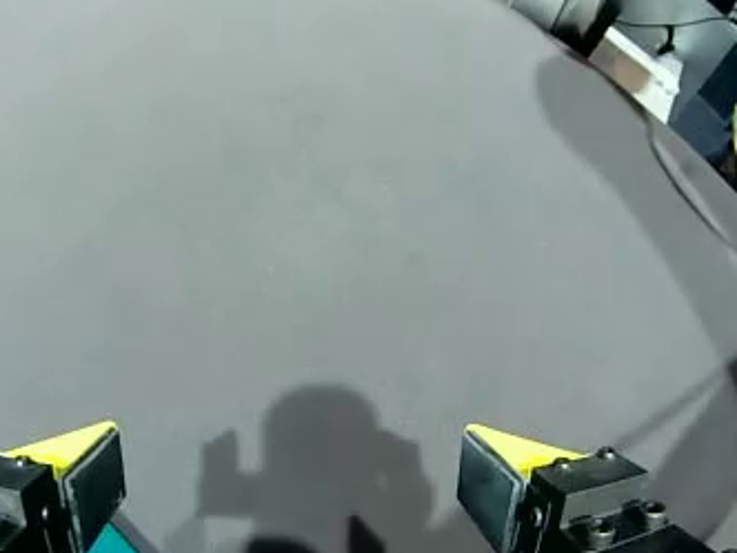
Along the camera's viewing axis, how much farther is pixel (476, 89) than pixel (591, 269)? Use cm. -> 5.6 cm
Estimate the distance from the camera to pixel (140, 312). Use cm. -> 28.1 cm
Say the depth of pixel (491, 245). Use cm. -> 34.1 cm
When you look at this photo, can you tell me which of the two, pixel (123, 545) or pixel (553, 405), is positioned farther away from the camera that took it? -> pixel (553, 405)
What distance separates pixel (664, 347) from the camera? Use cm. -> 33.3 cm
